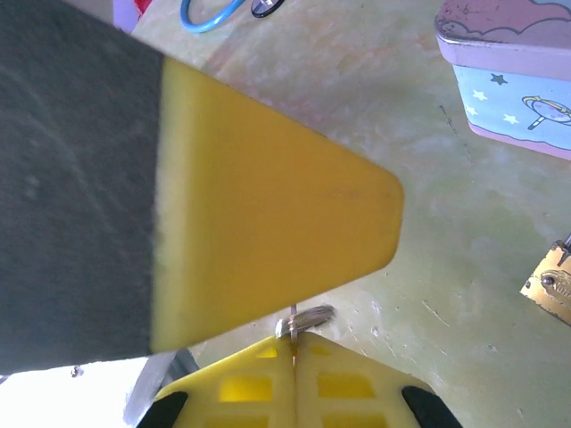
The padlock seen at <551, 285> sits 0.135 metres from the camera.
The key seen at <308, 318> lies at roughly 0.094 metres from the camera.
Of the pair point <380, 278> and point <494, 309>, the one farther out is point <380, 278>.
